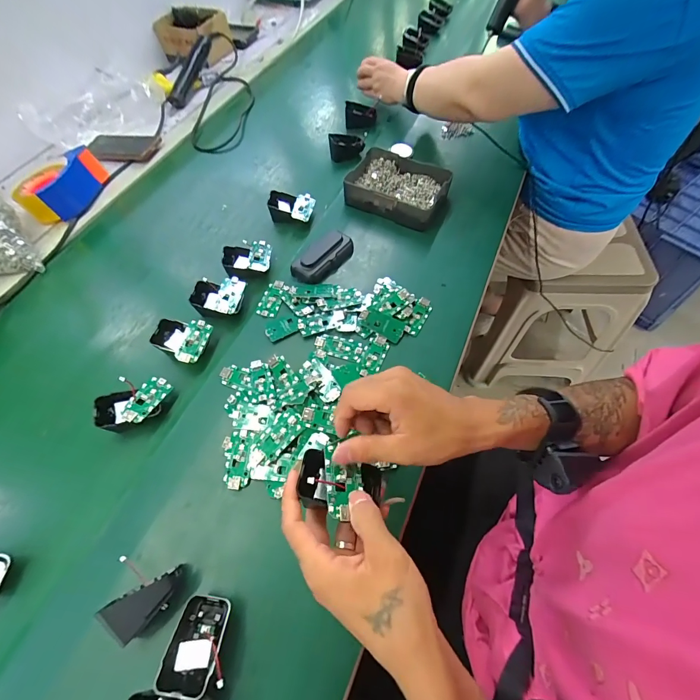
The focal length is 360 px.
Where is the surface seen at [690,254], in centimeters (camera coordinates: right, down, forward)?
(103.4, -28.9, 108.4)

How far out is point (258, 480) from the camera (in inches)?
15.86

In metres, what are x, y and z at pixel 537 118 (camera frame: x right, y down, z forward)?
(0.315, -0.389, 0.600)

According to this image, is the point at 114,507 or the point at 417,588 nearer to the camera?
the point at 417,588

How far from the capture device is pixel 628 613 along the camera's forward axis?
229 mm

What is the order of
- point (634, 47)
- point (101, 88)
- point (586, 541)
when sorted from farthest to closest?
1. point (101, 88)
2. point (634, 47)
3. point (586, 541)

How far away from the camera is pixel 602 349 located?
101.0 cm

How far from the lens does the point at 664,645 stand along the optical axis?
0.20 metres

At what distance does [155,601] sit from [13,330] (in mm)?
538

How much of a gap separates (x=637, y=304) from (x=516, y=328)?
0.28 meters

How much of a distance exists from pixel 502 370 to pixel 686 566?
97.3 cm

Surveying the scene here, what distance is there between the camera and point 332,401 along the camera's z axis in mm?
440

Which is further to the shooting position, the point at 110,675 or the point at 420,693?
the point at 110,675

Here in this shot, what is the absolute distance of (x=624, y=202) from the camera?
676mm

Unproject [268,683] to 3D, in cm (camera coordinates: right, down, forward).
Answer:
(-7.6, 31.2, 33.4)

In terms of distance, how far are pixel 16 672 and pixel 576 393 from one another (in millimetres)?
607

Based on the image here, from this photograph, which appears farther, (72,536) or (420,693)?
(72,536)

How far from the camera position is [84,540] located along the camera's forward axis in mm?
391

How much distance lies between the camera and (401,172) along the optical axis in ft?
2.15

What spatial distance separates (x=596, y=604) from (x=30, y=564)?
539 millimetres

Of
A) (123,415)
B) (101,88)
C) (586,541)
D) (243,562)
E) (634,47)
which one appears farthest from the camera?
(101,88)

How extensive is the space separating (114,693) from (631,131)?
989mm

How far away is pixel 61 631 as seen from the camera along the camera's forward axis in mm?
351
